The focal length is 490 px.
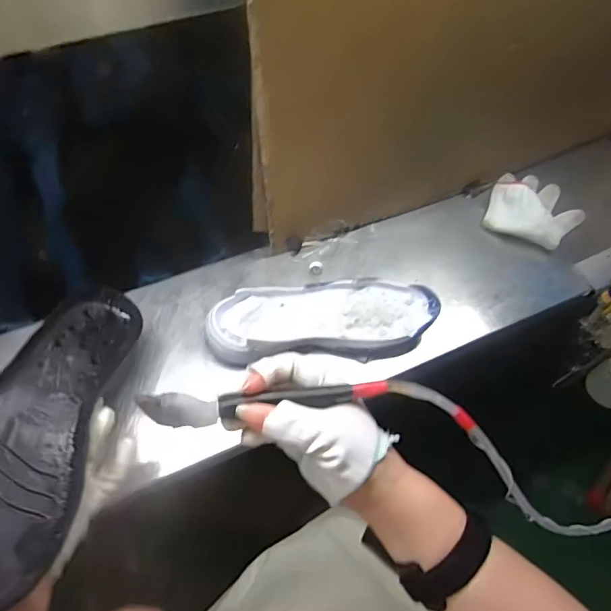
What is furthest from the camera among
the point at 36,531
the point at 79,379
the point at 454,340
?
the point at 454,340

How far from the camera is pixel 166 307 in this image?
0.621 meters

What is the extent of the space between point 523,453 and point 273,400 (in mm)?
936

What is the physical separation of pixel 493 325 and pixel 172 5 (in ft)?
1.891

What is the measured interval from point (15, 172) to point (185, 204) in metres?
0.308

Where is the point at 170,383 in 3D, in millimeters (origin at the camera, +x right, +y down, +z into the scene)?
(-157, 91, 575)

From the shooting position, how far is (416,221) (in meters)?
0.704

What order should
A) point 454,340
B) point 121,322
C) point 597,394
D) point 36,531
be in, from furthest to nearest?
point 597,394
point 454,340
point 121,322
point 36,531

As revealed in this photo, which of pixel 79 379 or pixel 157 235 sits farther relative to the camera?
pixel 157 235

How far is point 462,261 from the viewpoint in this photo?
67.6 cm

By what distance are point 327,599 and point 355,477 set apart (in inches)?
10.46

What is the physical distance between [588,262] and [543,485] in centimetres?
58.7

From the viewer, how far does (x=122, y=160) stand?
686 mm

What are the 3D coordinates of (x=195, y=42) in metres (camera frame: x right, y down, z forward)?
(-0.143, -0.341, 0.638)

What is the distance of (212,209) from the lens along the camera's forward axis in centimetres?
70.4

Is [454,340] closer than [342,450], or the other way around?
[342,450]

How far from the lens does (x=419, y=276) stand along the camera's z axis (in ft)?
2.184

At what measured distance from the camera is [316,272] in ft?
2.193

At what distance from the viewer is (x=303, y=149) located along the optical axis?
0.703 meters

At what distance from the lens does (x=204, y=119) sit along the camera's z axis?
2.208 ft

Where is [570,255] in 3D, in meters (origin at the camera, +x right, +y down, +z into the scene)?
(0.378, -0.072, 0.701)

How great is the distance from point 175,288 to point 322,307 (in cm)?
19.4

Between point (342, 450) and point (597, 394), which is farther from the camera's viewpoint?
point (597, 394)
